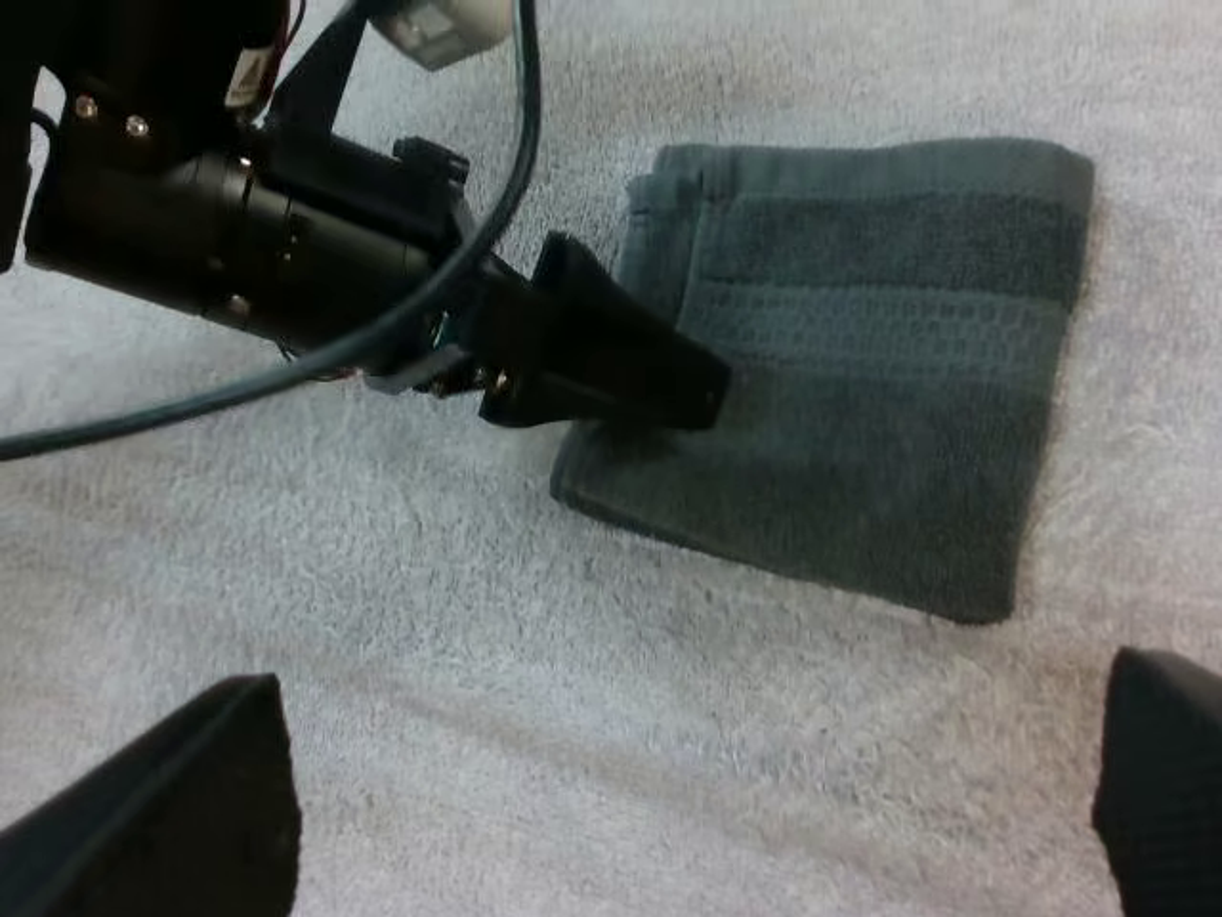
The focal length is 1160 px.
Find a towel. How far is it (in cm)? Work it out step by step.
Location: (884, 295)
Edge pixels: (776, 571), (864, 152)
Apparent span = √((864 - 776)² + (571 - 152)²) = 428 px
Actual span ≈ 14.8 cm
Distance = focal length · actual span / apparent span = 1160 · 14.8 / 428 = 40.1 cm
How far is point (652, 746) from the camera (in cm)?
38.8
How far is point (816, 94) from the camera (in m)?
0.417
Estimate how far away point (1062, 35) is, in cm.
38.6
